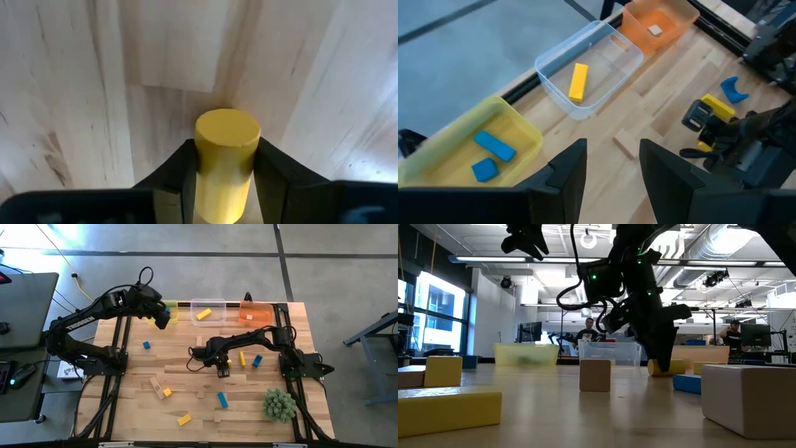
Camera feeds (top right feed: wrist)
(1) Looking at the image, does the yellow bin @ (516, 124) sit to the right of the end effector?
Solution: Nope
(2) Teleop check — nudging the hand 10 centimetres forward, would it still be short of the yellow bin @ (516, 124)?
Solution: Yep
